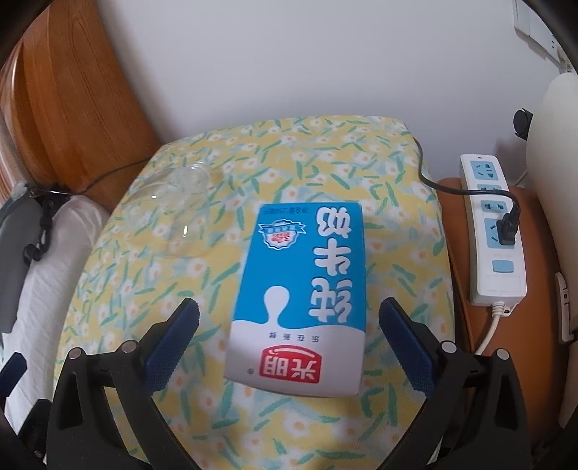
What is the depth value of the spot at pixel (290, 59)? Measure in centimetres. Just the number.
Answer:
22.7
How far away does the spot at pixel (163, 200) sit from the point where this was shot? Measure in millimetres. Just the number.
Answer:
232
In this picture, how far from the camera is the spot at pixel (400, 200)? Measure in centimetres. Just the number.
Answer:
17.0
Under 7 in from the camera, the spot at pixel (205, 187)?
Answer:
No
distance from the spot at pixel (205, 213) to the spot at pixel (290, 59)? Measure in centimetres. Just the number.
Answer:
23.1
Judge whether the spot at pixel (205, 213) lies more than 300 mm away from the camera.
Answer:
No
